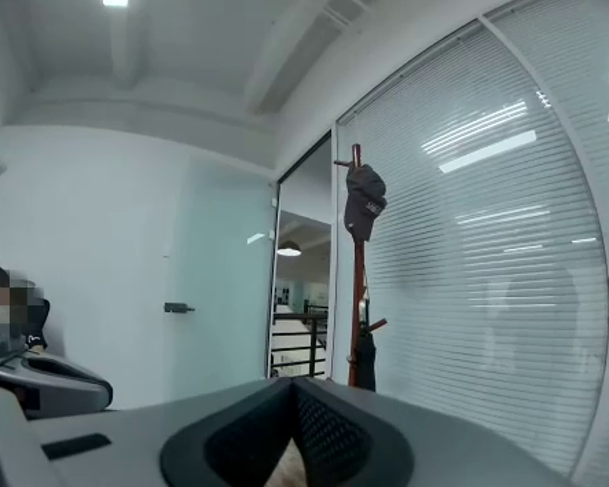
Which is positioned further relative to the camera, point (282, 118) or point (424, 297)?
point (282, 118)

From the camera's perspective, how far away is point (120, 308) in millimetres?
1118

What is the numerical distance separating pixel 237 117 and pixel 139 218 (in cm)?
149.9

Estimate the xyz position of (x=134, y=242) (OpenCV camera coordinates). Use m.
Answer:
(-1.260, -0.049, 1.280)

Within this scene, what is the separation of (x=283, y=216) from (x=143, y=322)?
1784mm

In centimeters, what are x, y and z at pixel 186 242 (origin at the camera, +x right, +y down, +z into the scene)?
(-92.3, -2.8, 149.5)

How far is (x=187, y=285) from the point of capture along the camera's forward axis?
142.5cm

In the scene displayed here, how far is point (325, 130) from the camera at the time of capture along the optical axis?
1.45 m

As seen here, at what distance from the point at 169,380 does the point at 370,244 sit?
166.8 centimetres

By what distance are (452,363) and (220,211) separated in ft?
5.94

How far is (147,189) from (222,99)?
1.37 metres

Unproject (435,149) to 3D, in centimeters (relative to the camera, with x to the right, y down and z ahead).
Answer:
(51.8, -39.0, 75.2)

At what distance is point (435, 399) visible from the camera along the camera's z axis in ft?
1.68

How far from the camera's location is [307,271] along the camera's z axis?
11.505 ft

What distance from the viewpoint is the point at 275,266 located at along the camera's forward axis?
6.199 feet

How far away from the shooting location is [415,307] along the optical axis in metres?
0.69

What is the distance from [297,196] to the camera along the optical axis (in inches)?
95.95

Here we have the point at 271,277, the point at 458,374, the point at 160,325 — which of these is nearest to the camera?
the point at 458,374

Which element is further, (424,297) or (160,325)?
(160,325)

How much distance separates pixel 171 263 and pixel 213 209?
1.866 feet

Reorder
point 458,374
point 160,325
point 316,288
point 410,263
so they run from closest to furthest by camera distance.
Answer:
point 458,374 → point 410,263 → point 160,325 → point 316,288

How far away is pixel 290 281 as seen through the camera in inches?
130.63

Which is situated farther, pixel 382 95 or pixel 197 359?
pixel 197 359
